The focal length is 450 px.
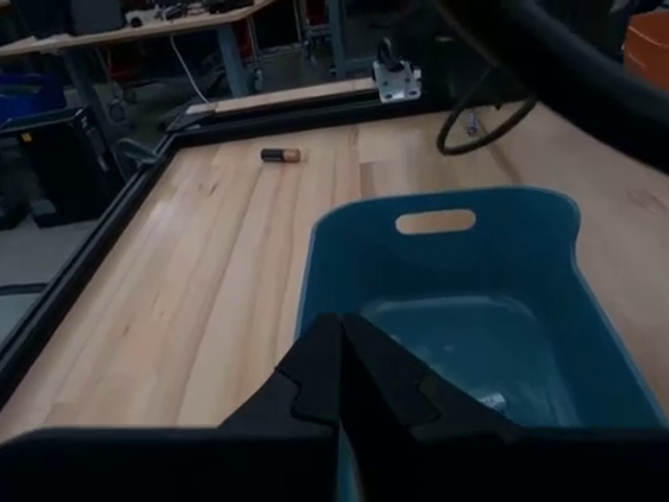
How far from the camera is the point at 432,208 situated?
0.282 metres

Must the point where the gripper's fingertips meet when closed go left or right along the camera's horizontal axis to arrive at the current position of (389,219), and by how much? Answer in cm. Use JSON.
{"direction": "right", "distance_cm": 3.4}

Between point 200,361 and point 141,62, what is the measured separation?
347.9 cm

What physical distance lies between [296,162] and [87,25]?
8.794 feet

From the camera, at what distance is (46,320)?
339mm

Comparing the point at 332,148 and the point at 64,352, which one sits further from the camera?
the point at 332,148

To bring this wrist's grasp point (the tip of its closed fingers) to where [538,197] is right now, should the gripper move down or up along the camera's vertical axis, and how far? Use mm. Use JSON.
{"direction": "up", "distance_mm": 50}

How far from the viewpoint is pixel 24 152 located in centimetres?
209.8

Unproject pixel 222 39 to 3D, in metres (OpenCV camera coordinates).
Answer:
(-0.643, -1.207, 2.531)

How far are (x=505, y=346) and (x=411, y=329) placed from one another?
55mm

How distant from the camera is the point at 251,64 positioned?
3254mm

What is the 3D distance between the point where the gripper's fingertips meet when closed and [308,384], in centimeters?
4.2

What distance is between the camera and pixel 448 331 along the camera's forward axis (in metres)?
0.292

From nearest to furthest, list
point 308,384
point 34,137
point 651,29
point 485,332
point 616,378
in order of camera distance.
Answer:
point 308,384 → point 616,378 → point 485,332 → point 651,29 → point 34,137

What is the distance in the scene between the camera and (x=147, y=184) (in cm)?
52.4

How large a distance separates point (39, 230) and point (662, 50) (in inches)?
102.63

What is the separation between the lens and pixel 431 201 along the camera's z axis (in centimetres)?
28.0

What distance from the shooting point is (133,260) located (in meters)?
0.411

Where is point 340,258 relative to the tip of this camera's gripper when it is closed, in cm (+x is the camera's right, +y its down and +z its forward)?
(0.3, -1.5, 17.6)

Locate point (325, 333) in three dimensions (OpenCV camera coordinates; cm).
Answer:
(-0.2, 1.7, 9.0)

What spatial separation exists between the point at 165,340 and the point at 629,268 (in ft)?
1.072

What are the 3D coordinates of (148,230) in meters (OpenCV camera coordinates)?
(-0.193, -0.021, 0.451)

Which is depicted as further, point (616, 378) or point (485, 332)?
point (485, 332)

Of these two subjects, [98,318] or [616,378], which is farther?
[98,318]

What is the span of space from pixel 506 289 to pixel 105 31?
9.559 feet

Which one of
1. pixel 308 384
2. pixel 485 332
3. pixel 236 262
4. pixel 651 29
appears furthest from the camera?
pixel 651 29

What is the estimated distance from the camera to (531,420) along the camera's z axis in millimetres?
238
